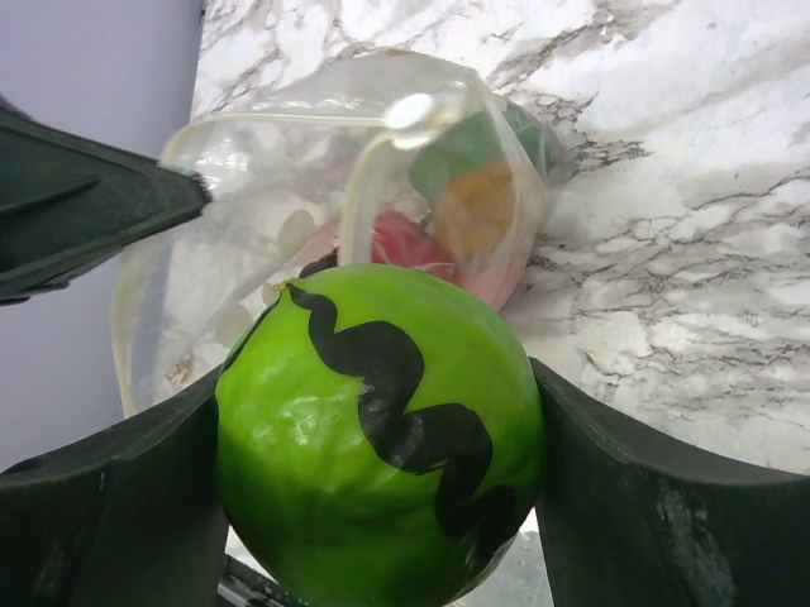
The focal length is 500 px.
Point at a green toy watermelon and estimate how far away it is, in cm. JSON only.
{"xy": [381, 454], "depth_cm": 8.5}
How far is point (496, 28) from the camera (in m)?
0.385
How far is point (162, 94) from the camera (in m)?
0.663
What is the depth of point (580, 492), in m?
0.087
